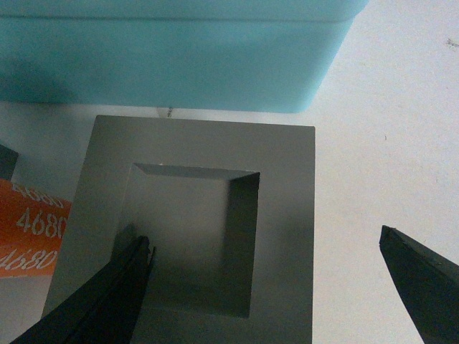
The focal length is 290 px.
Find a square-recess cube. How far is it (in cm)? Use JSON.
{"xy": [287, 216], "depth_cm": 9.9}
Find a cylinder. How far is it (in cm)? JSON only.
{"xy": [32, 237], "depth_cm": 13.0}
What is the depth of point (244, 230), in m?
0.108
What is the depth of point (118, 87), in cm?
18.7
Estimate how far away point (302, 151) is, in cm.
10.6
